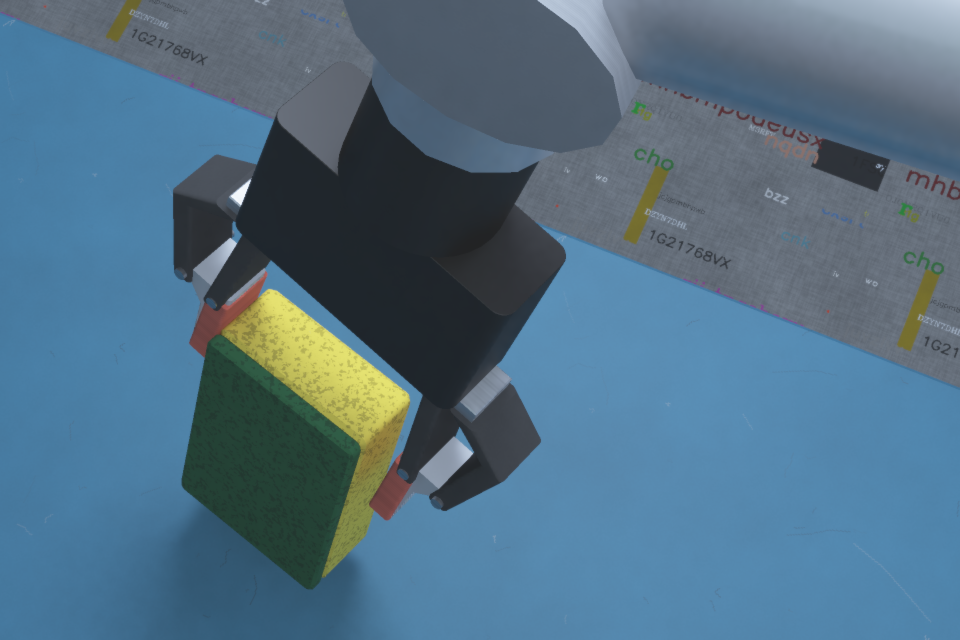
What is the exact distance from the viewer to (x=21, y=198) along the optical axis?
943 mm

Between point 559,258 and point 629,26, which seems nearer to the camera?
point 629,26

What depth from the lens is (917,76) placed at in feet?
1.60

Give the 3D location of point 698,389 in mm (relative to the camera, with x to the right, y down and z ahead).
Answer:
(88, 28, 913)

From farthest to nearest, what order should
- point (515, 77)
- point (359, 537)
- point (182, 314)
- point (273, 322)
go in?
point (182, 314)
point (359, 537)
point (273, 322)
point (515, 77)

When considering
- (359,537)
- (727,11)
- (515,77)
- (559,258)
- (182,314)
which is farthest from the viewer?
(182,314)

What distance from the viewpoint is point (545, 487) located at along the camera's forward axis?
894mm

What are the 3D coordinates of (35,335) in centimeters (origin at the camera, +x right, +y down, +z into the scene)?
(-18.0, 0.6, 91.8)

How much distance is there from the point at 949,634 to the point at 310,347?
0.28 meters

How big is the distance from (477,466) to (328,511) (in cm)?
8.7

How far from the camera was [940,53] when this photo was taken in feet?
1.58

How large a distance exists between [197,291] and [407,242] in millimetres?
146

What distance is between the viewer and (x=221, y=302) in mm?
772

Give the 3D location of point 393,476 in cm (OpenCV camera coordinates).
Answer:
(-3.0, 5.4, 77.3)

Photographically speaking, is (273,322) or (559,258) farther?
(273,322)

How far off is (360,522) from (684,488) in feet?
0.45

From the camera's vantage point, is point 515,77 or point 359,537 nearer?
point 515,77

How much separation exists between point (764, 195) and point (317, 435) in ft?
3.94

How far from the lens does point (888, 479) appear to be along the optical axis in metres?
0.90

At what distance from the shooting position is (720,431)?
906 mm

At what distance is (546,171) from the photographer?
6.352 ft

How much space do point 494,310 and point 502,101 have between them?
0.10 meters

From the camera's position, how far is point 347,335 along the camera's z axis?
92.0 cm
